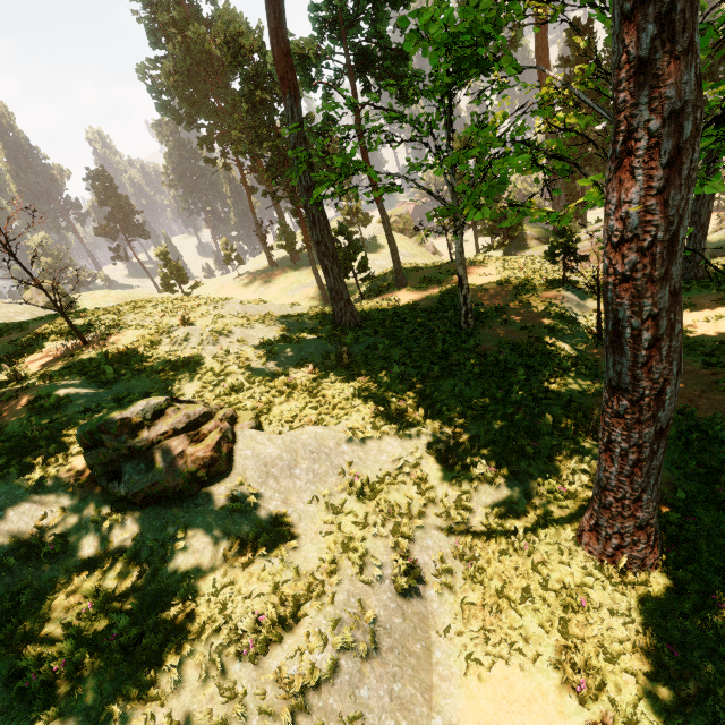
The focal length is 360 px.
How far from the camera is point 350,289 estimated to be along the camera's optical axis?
42531 mm

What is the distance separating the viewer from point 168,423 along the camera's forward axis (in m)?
7.42

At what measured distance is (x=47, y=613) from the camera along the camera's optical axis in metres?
6.28

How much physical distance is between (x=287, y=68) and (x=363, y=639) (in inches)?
659

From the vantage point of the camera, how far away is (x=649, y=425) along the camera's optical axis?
205 inches

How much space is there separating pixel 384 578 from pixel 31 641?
593 cm

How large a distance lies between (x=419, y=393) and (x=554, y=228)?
118 ft

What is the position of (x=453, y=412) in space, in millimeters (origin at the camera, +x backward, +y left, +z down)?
(-10375, -2610, 1443)

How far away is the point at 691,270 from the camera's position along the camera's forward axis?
18.0 metres

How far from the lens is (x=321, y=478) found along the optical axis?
8617 millimetres

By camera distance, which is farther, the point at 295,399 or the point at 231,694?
the point at 295,399

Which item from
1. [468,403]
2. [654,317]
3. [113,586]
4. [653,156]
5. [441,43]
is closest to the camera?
[653,156]

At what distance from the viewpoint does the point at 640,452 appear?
18.0 ft

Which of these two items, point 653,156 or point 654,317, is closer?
point 653,156

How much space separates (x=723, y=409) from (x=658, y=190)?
8937 mm

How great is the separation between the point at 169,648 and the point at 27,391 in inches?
365

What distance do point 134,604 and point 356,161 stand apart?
12.9 metres

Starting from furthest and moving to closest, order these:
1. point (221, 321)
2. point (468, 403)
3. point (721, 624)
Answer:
point (221, 321)
point (468, 403)
point (721, 624)

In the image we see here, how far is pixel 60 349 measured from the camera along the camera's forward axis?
1406 centimetres

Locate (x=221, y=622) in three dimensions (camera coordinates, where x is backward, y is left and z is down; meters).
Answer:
(-5.93, 2.31, 4.25)

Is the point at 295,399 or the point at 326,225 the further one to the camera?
the point at 326,225

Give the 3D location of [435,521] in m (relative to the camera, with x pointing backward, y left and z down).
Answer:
(-8.20, -1.65, 3.60)

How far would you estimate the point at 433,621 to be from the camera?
22.7 ft
